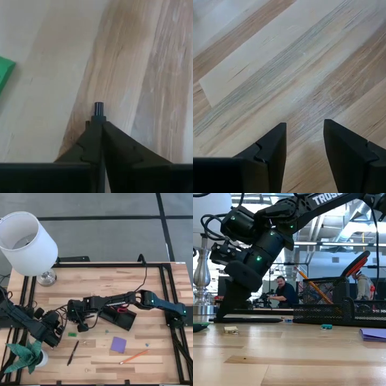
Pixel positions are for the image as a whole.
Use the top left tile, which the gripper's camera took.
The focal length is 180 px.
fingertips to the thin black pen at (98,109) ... 1.6 cm.
